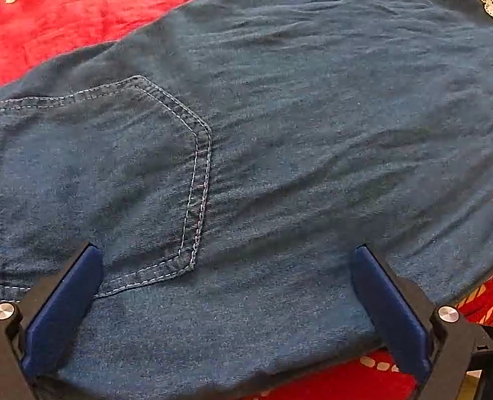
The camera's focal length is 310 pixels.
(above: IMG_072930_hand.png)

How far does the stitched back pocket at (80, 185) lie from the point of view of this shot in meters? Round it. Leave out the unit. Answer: 0.11
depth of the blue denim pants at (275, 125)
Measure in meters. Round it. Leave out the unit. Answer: 0.13
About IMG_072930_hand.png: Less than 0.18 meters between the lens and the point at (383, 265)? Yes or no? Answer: Yes
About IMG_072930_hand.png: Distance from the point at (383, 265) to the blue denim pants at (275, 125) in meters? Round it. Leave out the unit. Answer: 0.07
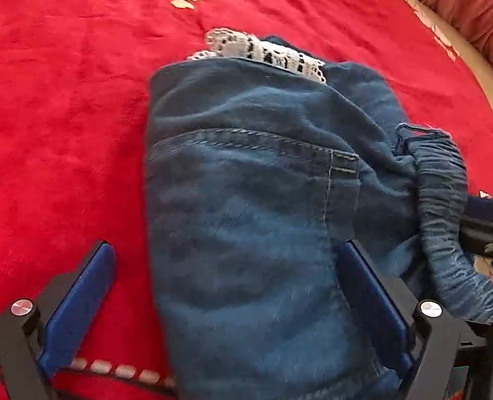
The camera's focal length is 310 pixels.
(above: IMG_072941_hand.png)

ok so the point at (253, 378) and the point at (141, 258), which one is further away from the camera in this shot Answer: point at (141, 258)
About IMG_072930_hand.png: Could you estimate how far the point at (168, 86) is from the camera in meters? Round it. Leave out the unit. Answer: 0.13
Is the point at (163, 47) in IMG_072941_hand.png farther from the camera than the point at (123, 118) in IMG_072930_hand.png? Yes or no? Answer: Yes
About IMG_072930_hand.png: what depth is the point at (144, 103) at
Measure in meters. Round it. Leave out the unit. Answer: 0.13
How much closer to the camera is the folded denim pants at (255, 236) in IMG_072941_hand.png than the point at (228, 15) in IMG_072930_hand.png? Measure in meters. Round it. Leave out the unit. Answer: 0.05
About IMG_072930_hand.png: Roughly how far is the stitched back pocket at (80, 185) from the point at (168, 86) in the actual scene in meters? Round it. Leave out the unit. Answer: 0.06
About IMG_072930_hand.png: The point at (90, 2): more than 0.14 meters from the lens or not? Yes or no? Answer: Yes
